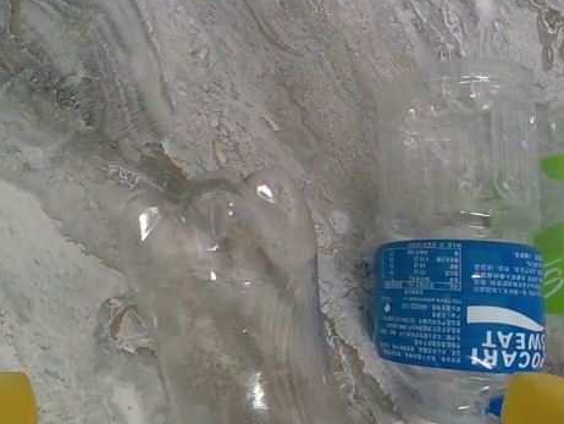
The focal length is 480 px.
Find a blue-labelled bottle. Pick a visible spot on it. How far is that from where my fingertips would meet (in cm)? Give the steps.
Where the fingertips would meet: at (267, 399), depth ≈ 9.3 cm
Blue-labelled bottle: at (463, 318), depth ≈ 16.6 cm
Ahead = object depth - fingertip depth = 16.6 - 9.3 = 7.3 cm
Right of the fingertips ≈ 6.9 cm
Down from the fingertips ≈ -0.1 cm
Distance = sqrt(ahead^2 + right^2 + down^2) = sqrt(7.3^2 + 6.9^2 + (-0.1)^2) = 10.0 cm
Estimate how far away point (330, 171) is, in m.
0.22
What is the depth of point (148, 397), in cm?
17.3
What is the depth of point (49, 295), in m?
0.17
